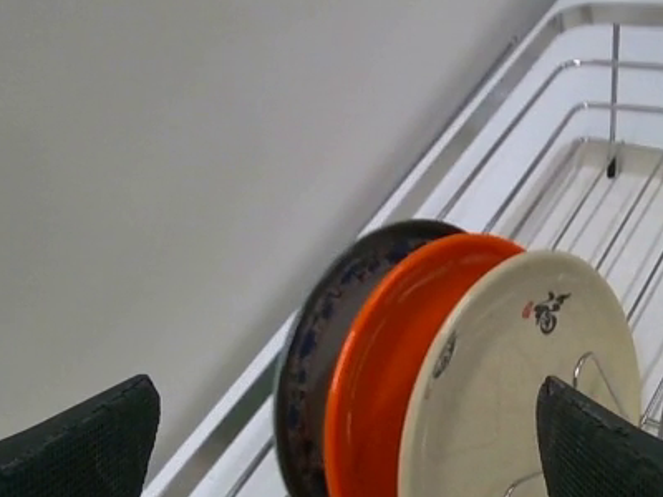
### Of the dark plate at x=347, y=282 and the cream plate at x=542, y=310, which would the gripper's fingertips have to travel a shorter distance to reach?
The dark plate.

### To reach the orange plate at x=410, y=303, which way would the cream plate at x=542, y=310 need to slide across the image, right or left?
Left.

